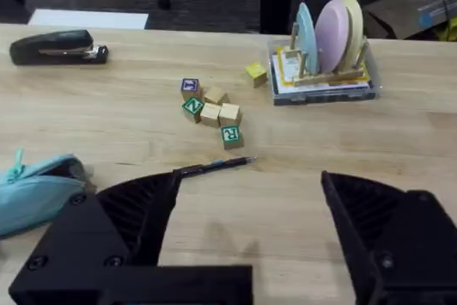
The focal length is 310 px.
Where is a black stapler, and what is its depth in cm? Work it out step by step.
Pixel: (64, 47)
Opposite edges: (58, 32), (59, 64)
Apparent size = √((59 - 58)² + (64 - 32)²) = 32 px
Real size ≈ 6.5 cm
Depth = focal length × real size / apparent size = 310 × 6.5 / 32 = 63.0 cm
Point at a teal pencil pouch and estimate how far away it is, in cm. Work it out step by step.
Pixel: (18, 198)
Opposite edges: (12, 168), (34, 225)
Apparent size = √((34 - 12)² + (225 - 168)²) = 61 px
Real size ≈ 9.1 cm
Depth = focal length × real size / apparent size = 310 × 9.1 / 61 = 46.2 cm
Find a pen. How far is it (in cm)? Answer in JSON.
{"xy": [196, 170], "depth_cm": 51.7}
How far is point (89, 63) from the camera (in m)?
0.630
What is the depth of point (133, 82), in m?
0.611
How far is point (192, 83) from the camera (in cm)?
56.9
